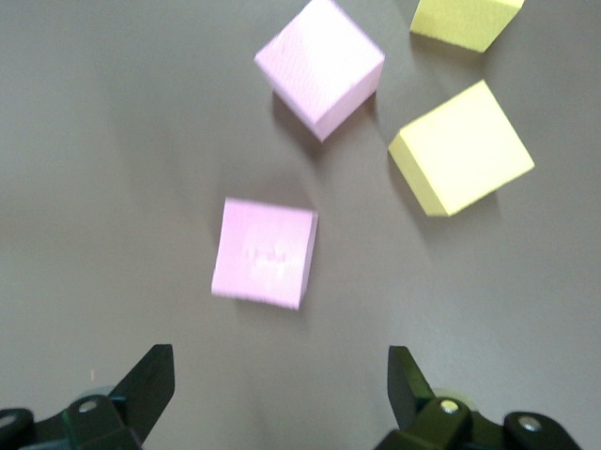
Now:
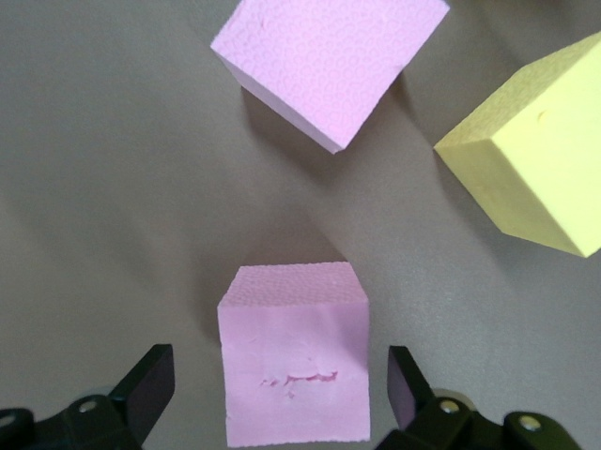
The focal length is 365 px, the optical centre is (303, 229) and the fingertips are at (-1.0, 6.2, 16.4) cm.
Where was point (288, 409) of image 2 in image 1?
[252, 273]
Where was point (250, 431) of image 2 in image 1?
[226, 282]
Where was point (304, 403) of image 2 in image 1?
[263, 272]
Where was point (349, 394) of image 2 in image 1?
[290, 273]
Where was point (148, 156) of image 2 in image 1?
[207, 121]
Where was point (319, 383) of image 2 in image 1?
[274, 262]
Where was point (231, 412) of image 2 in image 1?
[218, 267]
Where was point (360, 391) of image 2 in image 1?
[297, 272]
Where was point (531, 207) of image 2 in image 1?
[424, 181]
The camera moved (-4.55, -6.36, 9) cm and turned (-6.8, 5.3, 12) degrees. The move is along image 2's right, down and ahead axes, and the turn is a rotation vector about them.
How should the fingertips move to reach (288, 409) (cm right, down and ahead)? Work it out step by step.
Match in image 1: (252, 273)
Lens distortion: small
With the camera's turn undone = (252, 273) rotated by (6.8, -5.3, -12) degrees = (224, 243)
Shift in y = 243 − 409 = -166 px
Pixels from centre = 243 − 229 = 14 px
Depth = (focal length × move down − pixels from centre × move ahead) / shift = (365 × (-6.36) − 14 × 9) / (-166) = (-2321.4 − 126) / (-166) = -2447.4 / (-166) = 14.7 cm
Right of the camera = (x − centre x) × depth / focal length = (288 − 303) × 14.7 / 365 = -0.6 cm
Down from the camera = (y − centre y) × depth / focal length = (409 − 229) × 14.7 / 365 = 7.2 cm
Offset = (right, down, depth) − fingertips = (-0.6, 7.2, 14.7) − (-1.0, 6.2, 16.4) = (0.4, 1.0, -1.7) cm
Would closing now pinch that exact spot? maybe
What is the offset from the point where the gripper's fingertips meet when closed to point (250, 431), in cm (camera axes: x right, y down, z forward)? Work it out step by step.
Match in image 1: (226, 282)
Lens distortion: small
With the camera's turn undone = (226, 282) rotated by (6.8, -5.3, -12) degrees = (200, 258)
Shift in y = 258 − 431 = -173 px
Pixels from centre = 258 − 229 = 29 px
Depth = (focal length × move down − pixels from centre × move ahead) / shift = (365 × (-6.36) − 29 × 9) / (-173) = (-2321.4 − 261) / (-173) = -2582.4 / (-173) = 14.9 cm
Right of the camera ≈ -2.2 cm
Down from the camera ≈ 8.4 cm
Offset = (right, down, depth) − fingertips = (-2.2, 8.4, 14.9) − (-1.0, 6.2, 16.4) = (-1.2, 2.2, -1.5) cm
Would closing now pinch that exact spot? no
